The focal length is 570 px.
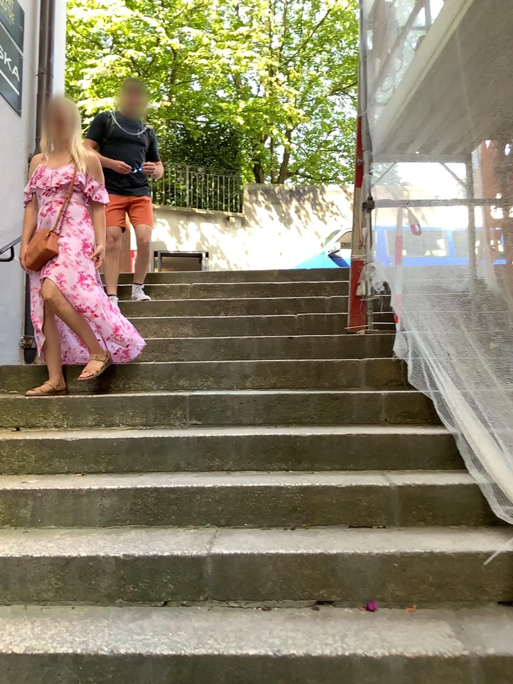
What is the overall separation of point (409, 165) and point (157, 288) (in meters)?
2.37

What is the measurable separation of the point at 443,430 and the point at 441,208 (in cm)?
101

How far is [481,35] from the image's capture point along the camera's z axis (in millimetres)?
2141

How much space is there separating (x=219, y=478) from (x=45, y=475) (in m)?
0.78

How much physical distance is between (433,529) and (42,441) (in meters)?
1.78

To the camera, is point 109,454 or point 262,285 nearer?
point 109,454

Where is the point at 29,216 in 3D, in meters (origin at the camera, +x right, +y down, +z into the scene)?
(-1.33, -0.72, 3.32)

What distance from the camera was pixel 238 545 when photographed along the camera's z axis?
1.97 metres

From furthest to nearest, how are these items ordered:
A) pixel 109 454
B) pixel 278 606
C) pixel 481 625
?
pixel 109 454 → pixel 278 606 → pixel 481 625

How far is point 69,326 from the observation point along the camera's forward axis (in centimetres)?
315

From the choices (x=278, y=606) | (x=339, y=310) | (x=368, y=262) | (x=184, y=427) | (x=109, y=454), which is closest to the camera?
(x=278, y=606)

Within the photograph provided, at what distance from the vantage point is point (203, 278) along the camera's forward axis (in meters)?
4.90

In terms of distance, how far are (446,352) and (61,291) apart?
196 cm

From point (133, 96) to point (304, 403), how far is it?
9.08 ft

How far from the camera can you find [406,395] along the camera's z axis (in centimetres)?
303

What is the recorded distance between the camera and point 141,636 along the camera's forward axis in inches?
66.9

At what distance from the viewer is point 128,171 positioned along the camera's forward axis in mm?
4262

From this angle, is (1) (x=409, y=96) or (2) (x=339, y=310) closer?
(1) (x=409, y=96)

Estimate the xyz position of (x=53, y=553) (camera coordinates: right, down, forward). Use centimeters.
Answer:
(-71, 74, 198)

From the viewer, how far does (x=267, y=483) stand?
7.56 feet

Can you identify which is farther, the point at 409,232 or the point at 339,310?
the point at 339,310

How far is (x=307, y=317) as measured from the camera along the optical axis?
4.05 meters

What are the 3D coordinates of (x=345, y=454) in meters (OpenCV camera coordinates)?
(0.39, 0.52, 2.58)
